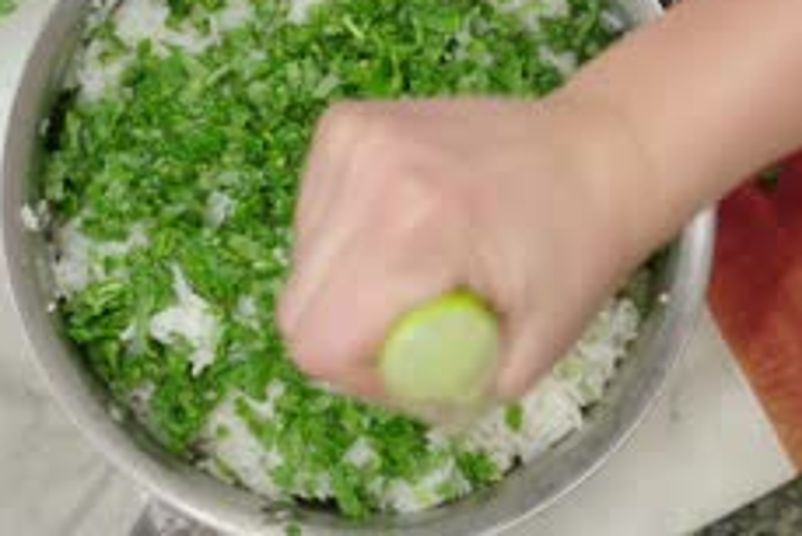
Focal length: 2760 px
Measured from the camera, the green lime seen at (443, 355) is 76.3cm away.
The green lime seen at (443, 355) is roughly 3.7cm across.
